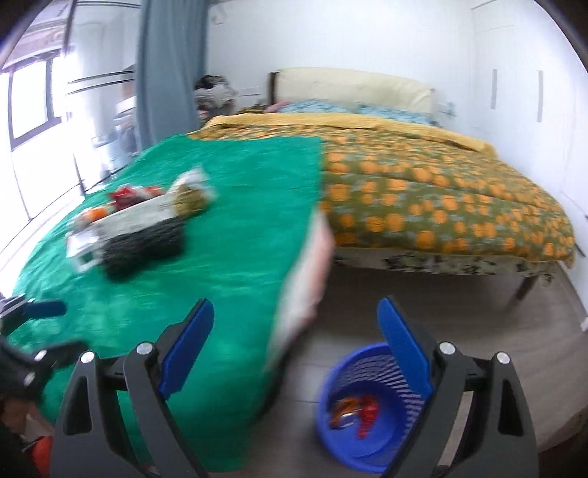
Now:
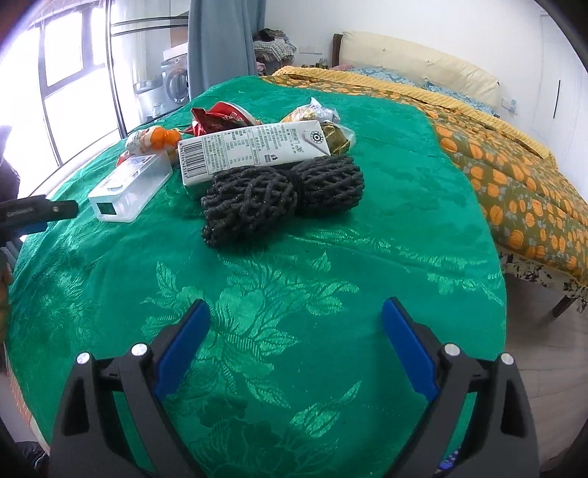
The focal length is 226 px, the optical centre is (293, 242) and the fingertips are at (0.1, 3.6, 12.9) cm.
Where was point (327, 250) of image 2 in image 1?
[160, 277]
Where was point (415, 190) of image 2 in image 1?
[249, 225]
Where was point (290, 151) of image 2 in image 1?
[147, 220]
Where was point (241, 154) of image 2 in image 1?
[121, 227]
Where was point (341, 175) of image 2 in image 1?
[170, 230]
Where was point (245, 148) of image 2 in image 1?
[123, 223]
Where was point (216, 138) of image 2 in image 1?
[111, 219]
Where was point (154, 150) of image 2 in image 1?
[90, 225]
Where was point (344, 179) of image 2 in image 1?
[171, 231]
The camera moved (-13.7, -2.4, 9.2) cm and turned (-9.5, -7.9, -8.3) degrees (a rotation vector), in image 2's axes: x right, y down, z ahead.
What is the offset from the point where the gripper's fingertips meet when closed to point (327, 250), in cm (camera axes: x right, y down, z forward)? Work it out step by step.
In image 1: (160, 277)
Lens distortion: too large to triangulate
Estimated depth ~ 14.5 cm
Right of the camera = (x - centre x) * depth / focal length = (327 - 293) * 14.5 / 226 = 2.2 cm
Down from the camera = (y - centre y) * depth / focal length = (250 - 242) * 14.5 / 226 = 0.5 cm
Offset = (right, down, depth) - fingertips = (2.2, 0.5, 14.5) - (0.1, 3.6, 12.9) = (2.1, -3.1, 1.6) cm
Would closing now pinch that exact spot? no
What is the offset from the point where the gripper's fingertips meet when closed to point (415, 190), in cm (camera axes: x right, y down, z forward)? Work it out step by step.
In image 1: (249, 225)
Lens distortion: too large to triangulate
Estimated depth ~ 20.6 cm
Right of the camera ~ 12.6 cm
Down from the camera ~ -5.4 cm
Offset = (right, down, depth) - fingertips = (12.6, -5.4, 20.6) - (0.1, 3.6, 12.9) = (12.5, -9.0, 7.7) cm
Would closing now pinch that exact spot? no
